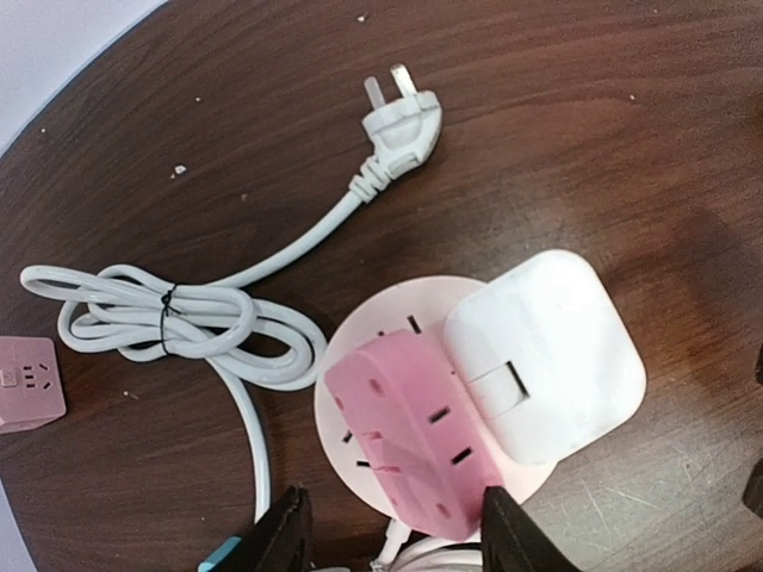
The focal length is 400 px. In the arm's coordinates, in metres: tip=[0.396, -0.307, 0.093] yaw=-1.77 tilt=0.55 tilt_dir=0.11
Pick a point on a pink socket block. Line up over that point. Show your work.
Pink socket block: pixel (411, 435)
Going straight down, the gripper lands at: (411, 475)
Error right in the image ≈ 0.001 m
Error up in the image ≈ 0.015 m
Image right, in the arm's axes = (cos(yaw), sin(yaw)) = (cos(-1.77), sin(-1.77)) = (-0.198, -0.980)
Image up, in the arm's axes = (-sin(yaw), cos(yaw)) = (0.980, -0.198)
Move = error right · image right + error up · image up = 0.001 · (-0.198, -0.980) + 0.015 · (0.980, -0.198) = (0.015, -0.004) m
New position = tip + move = (0.396, -0.307) + (0.015, -0.004) = (0.411, -0.311) m
Length of the move = √(0.015² + (-0.004)²) = 0.016 m
Lined up before moving (within 0.02 m)? 0.016 < 0.02, so yes
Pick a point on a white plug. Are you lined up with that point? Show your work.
White plug: pixel (405, 129)
Going straight down, the gripper lands at: (411, 475)
Error right in the image ≈ -0.006 m
Error up in the image ≈ 0.130 m
Image right, in the arm's axes = (cos(yaw), sin(yaw)) = (cos(-1.77), sin(-1.77)) = (-0.198, -0.980)
Image up, in the arm's axes = (-sin(yaw), cos(yaw)) = (0.980, -0.198)
Move = error right · image right + error up · image up = -0.006 · (-0.198, -0.980) + 0.130 · (0.980, -0.198) = (0.129, -0.020) m
New position = tip + move = (0.396, -0.307) + (0.129, -0.020) = (0.525, -0.327) m
Length of the move = √(0.129² + (-0.020)²) = 0.131 m
Lined up (within 0.02 m)? 0.131 ≥ 0.02, so no
